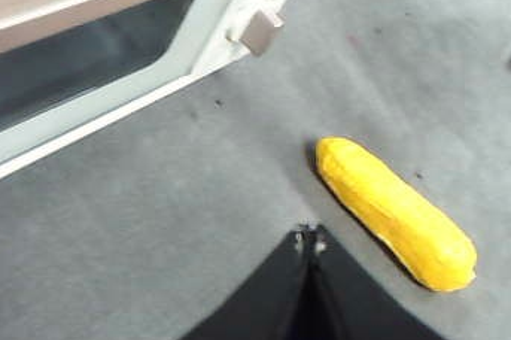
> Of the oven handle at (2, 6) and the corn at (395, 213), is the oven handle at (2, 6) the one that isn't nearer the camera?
no
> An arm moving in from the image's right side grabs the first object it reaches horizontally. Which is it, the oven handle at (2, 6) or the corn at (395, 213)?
the corn
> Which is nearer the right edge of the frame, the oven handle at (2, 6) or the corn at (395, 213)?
the corn
